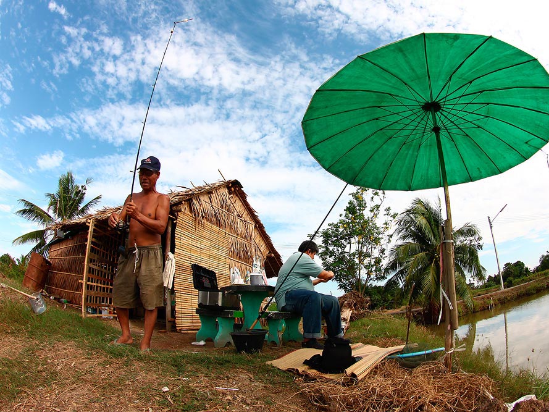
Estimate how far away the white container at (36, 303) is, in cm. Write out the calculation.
Opposite edges: (33, 293), (41, 313)
Real size ≈ 22.4 cm
Apparent size = √((41 − 33)² + (313 − 293)²) = 22 px
Focal length ≈ 360 px
Distance from the camera = focal length × real size ÷ apparent size = 360 × 22.4 ÷ 22 = 366.5 cm
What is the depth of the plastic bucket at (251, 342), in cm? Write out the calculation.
Opposite edges: (230, 334), (266, 334)
Real size ≈ 37.3 cm
Apparent size = 266 − 230 = 36 px
Distance from the camera = focal length × real size ÷ apparent size = 360 × 37.3 ÷ 36 = 373.0 cm
